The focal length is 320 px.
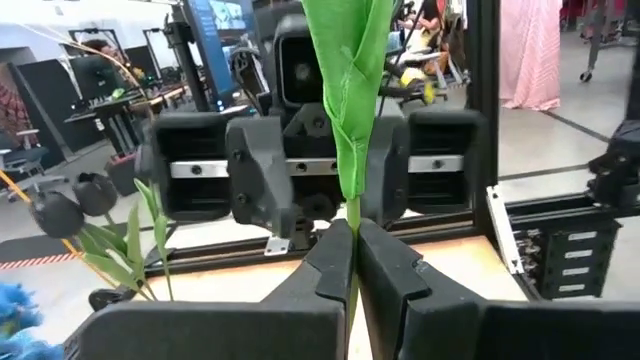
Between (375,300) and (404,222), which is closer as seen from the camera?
(375,300)

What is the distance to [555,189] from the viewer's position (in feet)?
7.572

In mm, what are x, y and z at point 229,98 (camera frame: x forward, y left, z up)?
(1215, 350, 319)

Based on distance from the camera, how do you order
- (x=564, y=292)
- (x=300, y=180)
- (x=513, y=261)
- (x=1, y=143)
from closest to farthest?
(x=300, y=180)
(x=513, y=261)
(x=564, y=292)
(x=1, y=143)

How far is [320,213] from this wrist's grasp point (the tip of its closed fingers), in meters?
0.106

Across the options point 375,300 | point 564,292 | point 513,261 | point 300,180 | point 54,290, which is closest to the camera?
point 375,300

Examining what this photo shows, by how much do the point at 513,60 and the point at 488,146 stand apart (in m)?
4.086

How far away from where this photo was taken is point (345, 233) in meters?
0.091

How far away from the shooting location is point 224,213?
204 millimetres

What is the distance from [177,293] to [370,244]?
2.377 feet

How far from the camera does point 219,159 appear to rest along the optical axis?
0.642 ft

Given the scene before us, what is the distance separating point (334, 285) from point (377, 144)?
112mm

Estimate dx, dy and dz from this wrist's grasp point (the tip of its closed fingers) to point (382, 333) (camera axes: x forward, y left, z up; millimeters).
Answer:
(-34, -4, -16)

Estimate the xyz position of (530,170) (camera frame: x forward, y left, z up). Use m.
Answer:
(2.623, -1.697, 0.104)

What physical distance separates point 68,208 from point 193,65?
1031 mm

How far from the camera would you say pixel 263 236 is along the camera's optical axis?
2.655ft

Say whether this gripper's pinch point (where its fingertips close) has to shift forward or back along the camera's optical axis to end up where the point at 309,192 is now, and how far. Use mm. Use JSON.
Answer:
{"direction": "forward", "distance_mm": 98}

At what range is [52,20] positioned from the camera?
4362 millimetres

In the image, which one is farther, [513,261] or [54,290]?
[54,290]

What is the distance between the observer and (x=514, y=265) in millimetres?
554

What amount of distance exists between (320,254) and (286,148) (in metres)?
0.126

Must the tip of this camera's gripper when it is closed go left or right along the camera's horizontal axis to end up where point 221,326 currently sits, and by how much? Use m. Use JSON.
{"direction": "left", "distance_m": 0.021}

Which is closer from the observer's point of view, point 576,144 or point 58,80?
point 576,144

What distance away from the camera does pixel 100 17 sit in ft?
15.068

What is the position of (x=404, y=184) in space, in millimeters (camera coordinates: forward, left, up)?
(183, -46, -1)

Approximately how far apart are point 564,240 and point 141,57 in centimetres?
569.8

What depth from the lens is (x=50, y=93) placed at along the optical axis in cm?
451.6
